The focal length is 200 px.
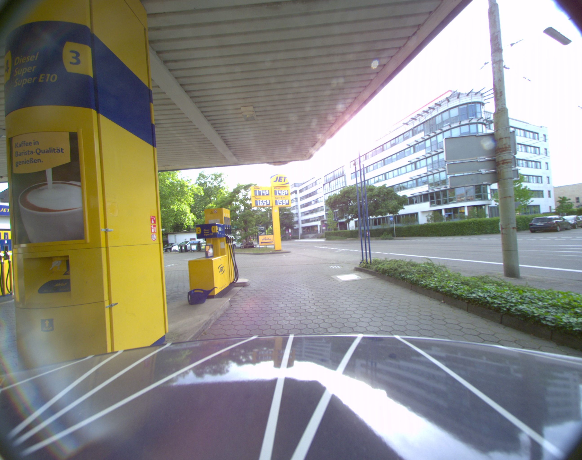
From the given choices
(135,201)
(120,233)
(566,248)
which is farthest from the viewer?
(566,248)

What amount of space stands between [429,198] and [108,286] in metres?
42.5

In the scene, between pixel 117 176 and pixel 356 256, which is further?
pixel 356 256

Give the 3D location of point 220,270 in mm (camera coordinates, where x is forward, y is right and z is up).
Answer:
(5176, -1824, -974)

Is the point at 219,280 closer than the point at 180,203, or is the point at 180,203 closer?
the point at 219,280

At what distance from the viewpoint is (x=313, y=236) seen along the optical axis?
62914 millimetres

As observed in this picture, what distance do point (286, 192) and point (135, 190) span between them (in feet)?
63.1

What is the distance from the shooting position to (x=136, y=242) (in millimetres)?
2415

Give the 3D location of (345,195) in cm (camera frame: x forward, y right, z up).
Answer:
(3383, 886, 608)

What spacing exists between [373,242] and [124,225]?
26505mm

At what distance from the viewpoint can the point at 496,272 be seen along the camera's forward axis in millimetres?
7697

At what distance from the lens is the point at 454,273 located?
303 inches

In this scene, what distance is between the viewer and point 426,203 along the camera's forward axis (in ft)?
118

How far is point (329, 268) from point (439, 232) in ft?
77.2

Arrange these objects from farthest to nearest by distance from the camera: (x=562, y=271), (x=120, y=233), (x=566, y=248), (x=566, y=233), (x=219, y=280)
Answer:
(x=566, y=233)
(x=566, y=248)
(x=562, y=271)
(x=219, y=280)
(x=120, y=233)

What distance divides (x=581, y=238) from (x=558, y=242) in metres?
3.10

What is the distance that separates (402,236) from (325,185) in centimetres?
3673

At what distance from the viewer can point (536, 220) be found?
69.5 ft

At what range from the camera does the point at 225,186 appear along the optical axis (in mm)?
60433

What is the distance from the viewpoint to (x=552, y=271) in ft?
23.7

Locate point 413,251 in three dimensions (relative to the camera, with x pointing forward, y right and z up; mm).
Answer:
(14893, 8826, -1403)

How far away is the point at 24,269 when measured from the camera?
1727 millimetres
